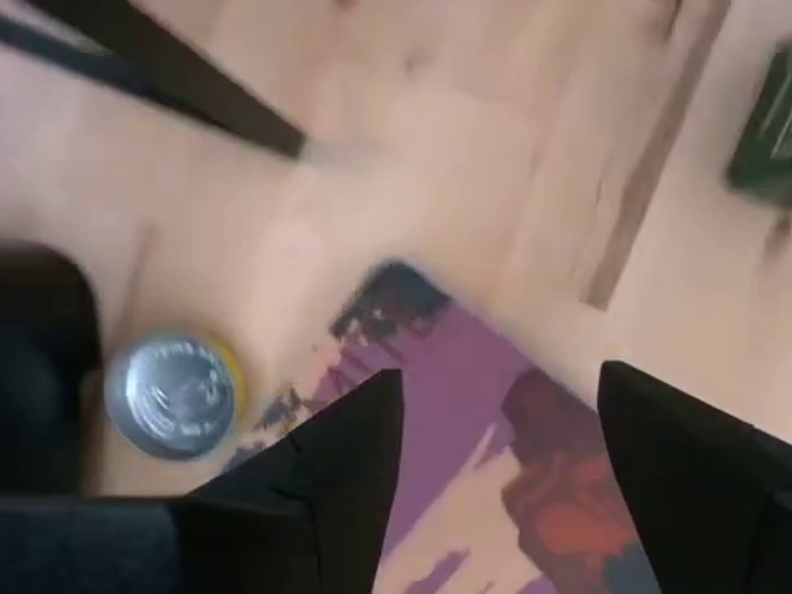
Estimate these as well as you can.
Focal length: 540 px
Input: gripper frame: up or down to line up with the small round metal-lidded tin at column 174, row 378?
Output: It's down.
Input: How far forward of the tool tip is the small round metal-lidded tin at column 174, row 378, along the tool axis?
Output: 0.086 meters from the fingertips.
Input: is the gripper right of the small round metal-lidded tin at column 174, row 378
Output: yep
